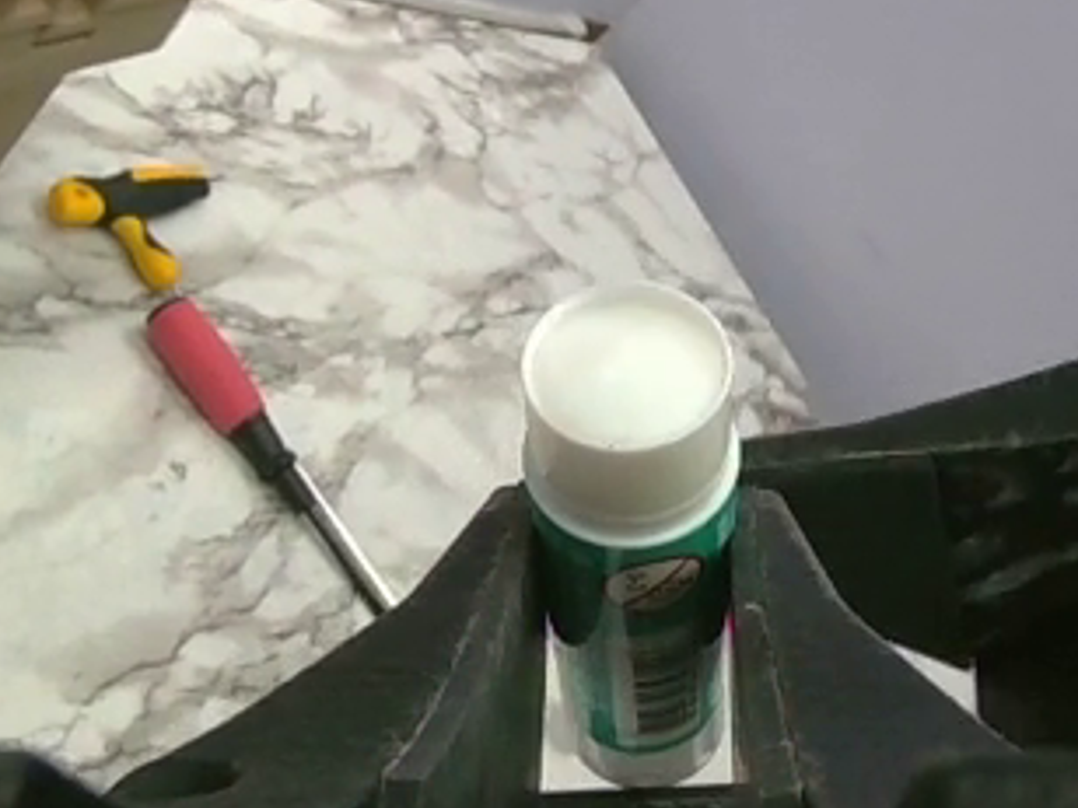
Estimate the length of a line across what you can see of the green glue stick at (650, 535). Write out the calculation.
Actual size ~ 1.8 cm
Edges: (537, 535), (729, 535)
Size in pixels = 729 - 537 = 192 px
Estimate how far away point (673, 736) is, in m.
0.154
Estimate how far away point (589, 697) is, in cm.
14.8
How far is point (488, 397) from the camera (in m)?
0.663
